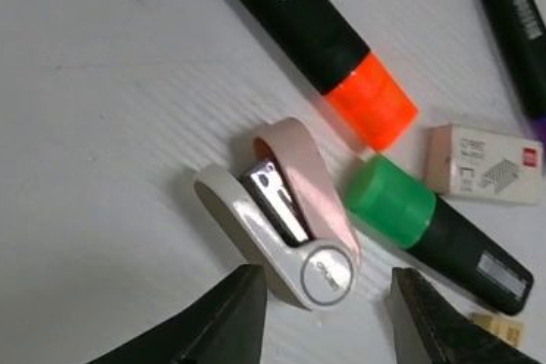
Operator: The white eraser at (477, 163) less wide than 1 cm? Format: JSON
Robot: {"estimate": false}
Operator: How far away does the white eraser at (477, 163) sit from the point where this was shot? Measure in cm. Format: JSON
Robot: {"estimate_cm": 24.6}
